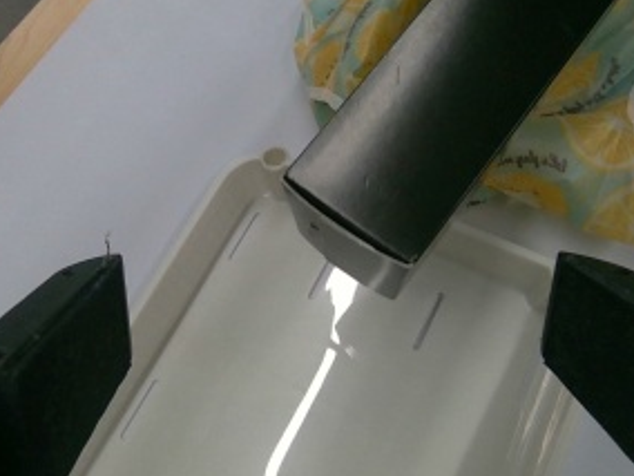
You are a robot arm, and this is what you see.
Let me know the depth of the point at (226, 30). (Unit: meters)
Its depth is about 0.373 m.

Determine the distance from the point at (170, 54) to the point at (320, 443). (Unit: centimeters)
Best guess: 29.9 cm.

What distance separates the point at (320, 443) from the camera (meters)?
Around 0.246 m.

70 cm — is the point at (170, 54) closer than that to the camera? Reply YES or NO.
YES

